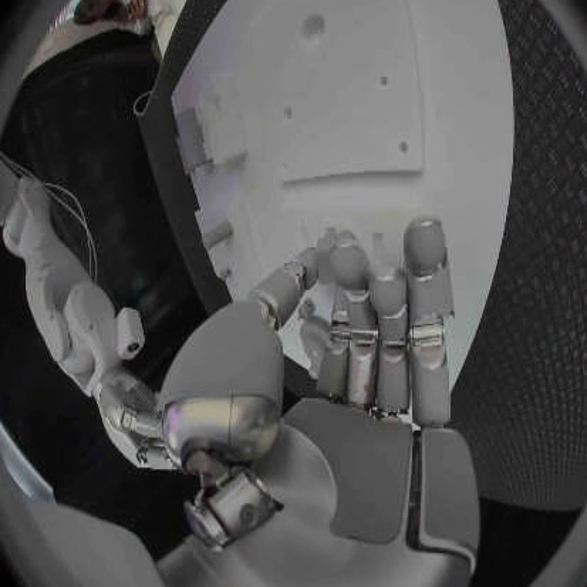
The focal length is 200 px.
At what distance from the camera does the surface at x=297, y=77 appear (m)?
0.095 m

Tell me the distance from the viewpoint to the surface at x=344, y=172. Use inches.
4.2 in

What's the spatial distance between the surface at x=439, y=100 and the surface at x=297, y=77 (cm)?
8.7 cm

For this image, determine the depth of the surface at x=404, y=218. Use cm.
9.6 cm

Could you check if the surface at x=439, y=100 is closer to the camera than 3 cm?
no

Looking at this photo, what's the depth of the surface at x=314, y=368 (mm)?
238 mm

